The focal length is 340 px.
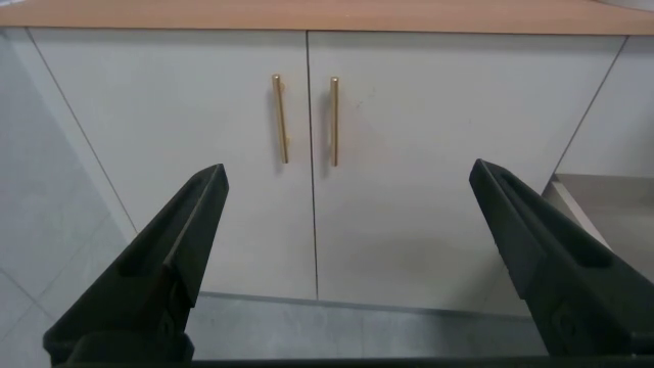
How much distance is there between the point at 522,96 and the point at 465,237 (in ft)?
0.97

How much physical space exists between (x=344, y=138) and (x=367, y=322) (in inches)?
23.00

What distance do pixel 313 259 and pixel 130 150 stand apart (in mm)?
416

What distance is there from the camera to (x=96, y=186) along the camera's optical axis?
640 millimetres

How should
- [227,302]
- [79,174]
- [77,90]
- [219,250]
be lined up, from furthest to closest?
[227,302], [219,250], [79,174], [77,90]

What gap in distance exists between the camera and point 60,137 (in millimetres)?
560

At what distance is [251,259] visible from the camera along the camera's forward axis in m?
0.74

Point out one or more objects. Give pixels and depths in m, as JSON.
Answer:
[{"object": "cabinet doors", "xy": [306, 184], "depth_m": 0.588}]

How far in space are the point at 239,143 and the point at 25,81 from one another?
338mm

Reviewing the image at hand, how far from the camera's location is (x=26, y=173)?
20.04 inches

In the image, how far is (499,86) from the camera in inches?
17.49

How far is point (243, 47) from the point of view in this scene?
438 mm

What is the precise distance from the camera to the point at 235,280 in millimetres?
802

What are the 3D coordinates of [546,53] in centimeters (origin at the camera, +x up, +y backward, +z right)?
(17.4, -41.1, 28.3)

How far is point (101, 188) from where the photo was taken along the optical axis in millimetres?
643

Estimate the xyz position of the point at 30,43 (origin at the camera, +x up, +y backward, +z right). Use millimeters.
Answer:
(213, -469, -430)

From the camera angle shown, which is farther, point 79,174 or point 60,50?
point 79,174
